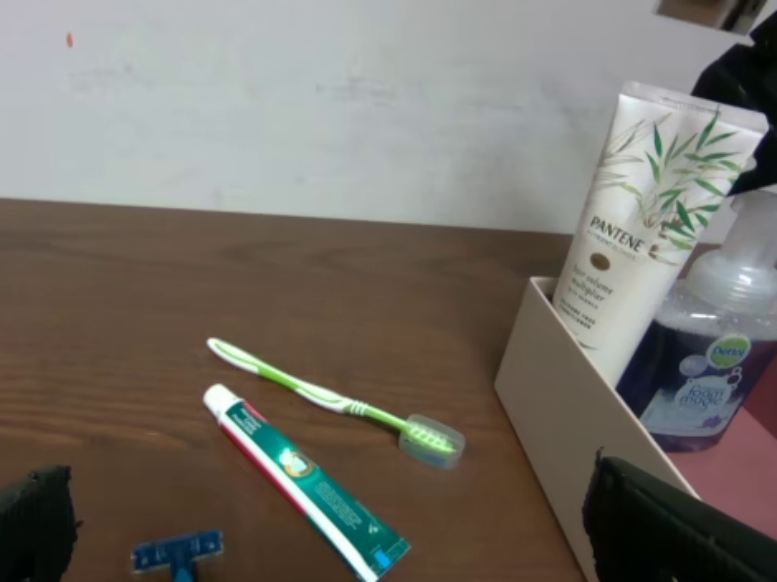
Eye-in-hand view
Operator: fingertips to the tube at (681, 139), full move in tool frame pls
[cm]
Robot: Measured from the fingertips in the tool frame, the tube at (681, 139) lies 16.9 cm to the right, 3.0 cm up and 18.4 cm forward.
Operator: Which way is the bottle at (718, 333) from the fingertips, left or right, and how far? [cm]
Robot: About 22.4 cm to the right.
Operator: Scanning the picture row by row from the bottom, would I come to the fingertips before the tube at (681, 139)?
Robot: Yes.
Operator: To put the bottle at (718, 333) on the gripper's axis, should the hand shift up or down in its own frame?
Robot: To aim directly at the bottle at (718, 333), the end effector must shift, in its own frame, down.
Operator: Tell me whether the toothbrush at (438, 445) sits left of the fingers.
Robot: No
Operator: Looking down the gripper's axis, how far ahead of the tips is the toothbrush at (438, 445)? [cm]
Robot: Still 17.5 cm.
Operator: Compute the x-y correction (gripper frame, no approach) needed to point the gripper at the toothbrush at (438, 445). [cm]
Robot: Move the gripper 7.2 cm to the right and 14.5 cm down.
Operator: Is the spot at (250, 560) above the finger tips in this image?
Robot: No.
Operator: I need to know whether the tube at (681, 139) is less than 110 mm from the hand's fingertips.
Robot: No
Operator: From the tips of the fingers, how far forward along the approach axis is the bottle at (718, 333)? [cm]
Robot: 18.7 cm forward.
